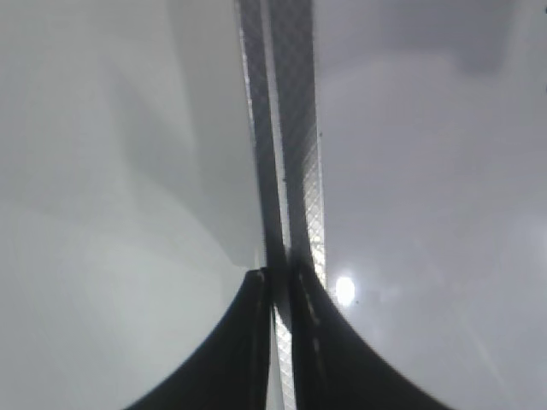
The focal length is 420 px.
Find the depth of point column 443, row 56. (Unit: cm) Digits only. 11.1
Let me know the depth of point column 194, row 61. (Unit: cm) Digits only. 10.4
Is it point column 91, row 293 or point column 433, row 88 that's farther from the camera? point column 91, row 293
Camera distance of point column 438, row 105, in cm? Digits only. 11.6
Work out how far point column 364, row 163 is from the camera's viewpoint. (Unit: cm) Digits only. 12.3
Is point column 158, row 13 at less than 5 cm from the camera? No
